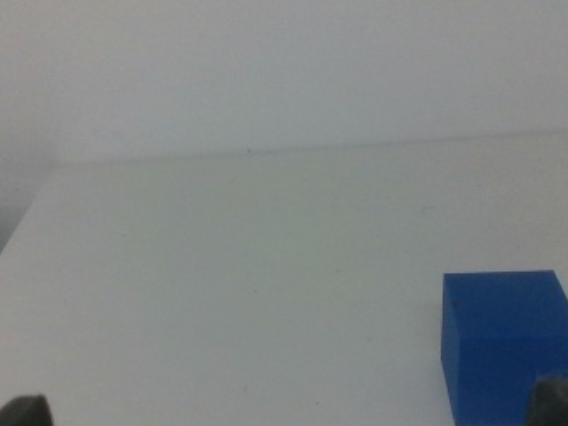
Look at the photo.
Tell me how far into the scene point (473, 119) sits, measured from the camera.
62 centimetres
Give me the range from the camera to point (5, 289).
48 centimetres
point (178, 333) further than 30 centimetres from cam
yes
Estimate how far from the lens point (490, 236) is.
48 centimetres
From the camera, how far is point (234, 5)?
59 centimetres
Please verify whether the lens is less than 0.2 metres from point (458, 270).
no
